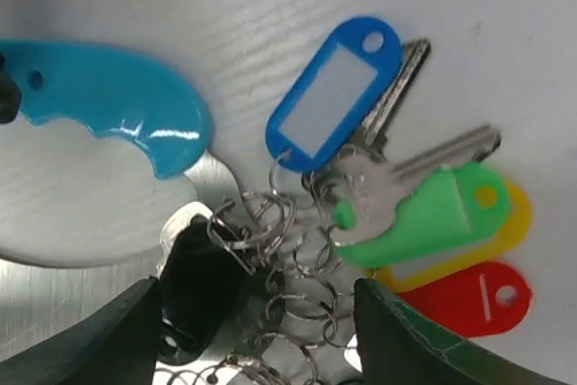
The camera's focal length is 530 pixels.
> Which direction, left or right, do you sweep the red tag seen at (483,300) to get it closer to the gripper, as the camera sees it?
left
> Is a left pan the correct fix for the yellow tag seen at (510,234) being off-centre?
no
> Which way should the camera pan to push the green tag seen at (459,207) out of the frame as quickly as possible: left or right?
left
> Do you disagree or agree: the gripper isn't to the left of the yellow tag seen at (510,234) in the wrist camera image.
disagree
